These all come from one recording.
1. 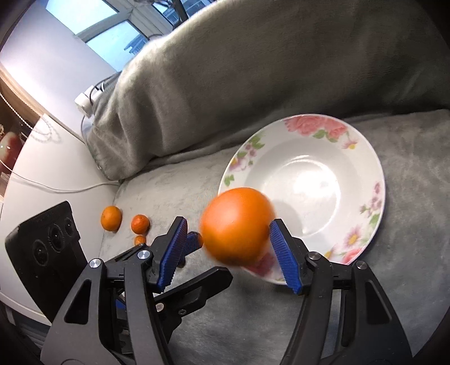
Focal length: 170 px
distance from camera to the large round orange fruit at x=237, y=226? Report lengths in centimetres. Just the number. 12.1
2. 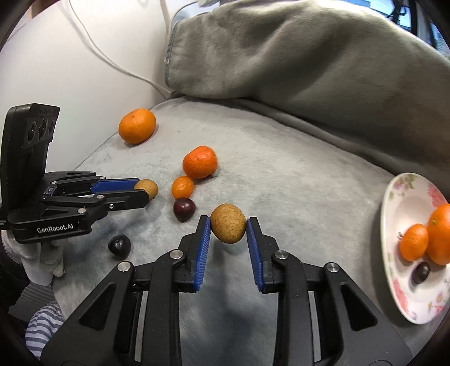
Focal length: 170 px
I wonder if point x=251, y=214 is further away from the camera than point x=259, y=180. No
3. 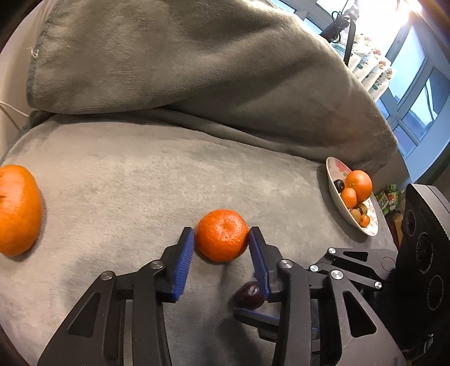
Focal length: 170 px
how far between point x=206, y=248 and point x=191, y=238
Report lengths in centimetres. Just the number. 1.4
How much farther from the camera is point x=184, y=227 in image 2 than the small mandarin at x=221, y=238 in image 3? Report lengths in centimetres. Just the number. 4.9
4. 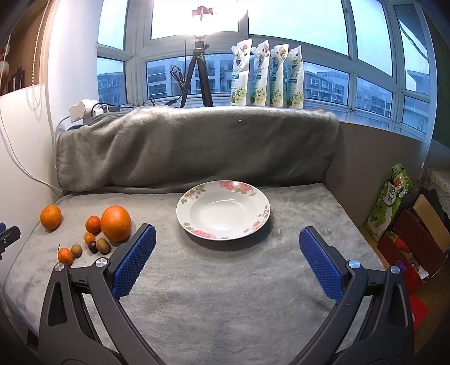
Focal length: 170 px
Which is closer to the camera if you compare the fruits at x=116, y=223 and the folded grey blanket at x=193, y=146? fruits
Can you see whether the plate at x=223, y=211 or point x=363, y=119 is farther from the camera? point x=363, y=119
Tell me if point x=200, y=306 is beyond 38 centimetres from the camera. No
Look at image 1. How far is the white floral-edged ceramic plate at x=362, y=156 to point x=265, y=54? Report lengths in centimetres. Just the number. 14.2
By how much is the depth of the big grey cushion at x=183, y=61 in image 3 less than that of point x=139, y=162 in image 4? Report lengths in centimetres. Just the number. 25.0
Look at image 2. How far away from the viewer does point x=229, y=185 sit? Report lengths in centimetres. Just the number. 19.0
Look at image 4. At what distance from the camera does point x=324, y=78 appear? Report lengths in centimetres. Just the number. 99.6
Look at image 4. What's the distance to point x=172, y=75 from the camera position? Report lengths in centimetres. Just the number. 37.9
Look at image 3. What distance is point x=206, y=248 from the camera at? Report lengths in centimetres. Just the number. 11.7
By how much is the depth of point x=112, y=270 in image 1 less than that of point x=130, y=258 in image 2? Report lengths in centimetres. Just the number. 7.7
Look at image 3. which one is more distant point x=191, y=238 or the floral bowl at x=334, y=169 floral bowl at x=334, y=169
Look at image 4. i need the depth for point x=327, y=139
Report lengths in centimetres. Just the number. 37.6
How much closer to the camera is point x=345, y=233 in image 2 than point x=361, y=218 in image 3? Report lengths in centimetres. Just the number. 9.9
